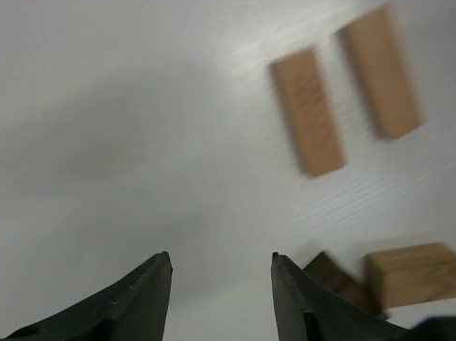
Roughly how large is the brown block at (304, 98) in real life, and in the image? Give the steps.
Physical size ≈ 7.4 cm
Opposite edges: (291, 55), (328, 172)
Size in the image = √((328 - 291)² + (172 - 55)²) = 123 px
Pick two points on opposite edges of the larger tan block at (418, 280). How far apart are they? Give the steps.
Physical size ≈ 4.0 cm
Opposite edges: (413, 247), (422, 302)
Size in the image = √((422 - 413)² + (302 - 247)²) = 56 px
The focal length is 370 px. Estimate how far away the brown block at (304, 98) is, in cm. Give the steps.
Depth = focal length × physical size / size in the image = 370 × 7.4 / 123 = 22.3 cm
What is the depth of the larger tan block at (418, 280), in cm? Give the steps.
Depth = focal length × physical size / size in the image = 370 × 4.0 / 56 = 26.4 cm
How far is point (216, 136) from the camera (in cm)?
23.5
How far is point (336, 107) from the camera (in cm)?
23.6
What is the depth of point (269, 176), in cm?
24.7
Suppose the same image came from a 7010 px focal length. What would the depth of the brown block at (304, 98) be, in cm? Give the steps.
Depth = focal length × physical size / size in the image = 7010 × 7.4 / 123 = 421.7 cm
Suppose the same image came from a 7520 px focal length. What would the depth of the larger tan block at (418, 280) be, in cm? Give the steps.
Depth = focal length × physical size / size in the image = 7520 × 4.0 / 56 = 537.1 cm
